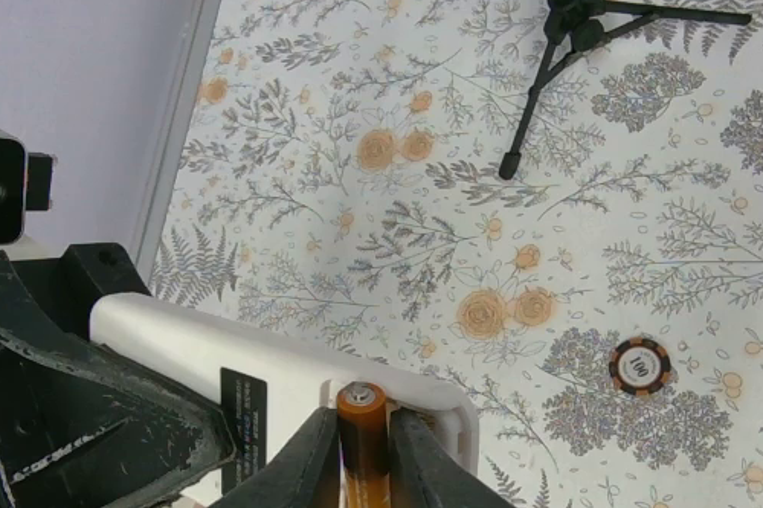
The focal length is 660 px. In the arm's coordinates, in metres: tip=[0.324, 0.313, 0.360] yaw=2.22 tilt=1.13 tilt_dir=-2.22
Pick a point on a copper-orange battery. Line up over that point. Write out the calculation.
Copper-orange battery: at (363, 464)
Going straight down, the gripper lands at: (364, 422)
Gap right in the picture ≈ 0.002 m
Gap up in the picture ≈ -0.009 m
Picture right, in the arm's axes = (cos(yaw), sin(yaw)) = (cos(2.22), sin(2.22)) = (-0.605, 0.797)
Picture up, in the arm's axes = (-sin(yaw), cos(yaw)) = (-0.797, -0.605)
Move = gap right × picture right + gap up × picture up = 0.002 × (-0.605, 0.797) + (-0.009) × (-0.797, -0.605) = (0.006, 0.007) m
New position = tip + move = (0.324, 0.313) + (0.006, 0.007) = (0.330, 0.320) m
Distance to move = √(0.006² + 0.007²) = 0.009 m
Already lined up (within 0.02 m)? 0.009 < 0.02, so yes
